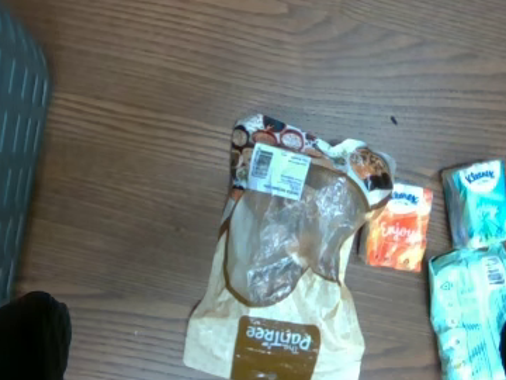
Depth estimate for the white printed label at column 277, row 166, please. Measure in inches. Leave out the unit.
Answer: 15
Looking at the picture, what's the actual width of the white printed label at column 277, row 166 in inches? Leave out the unit.
Answer: 2
How far is the tan bag from where the picture was taken in inches? Leave out the unit.
Answer: 15
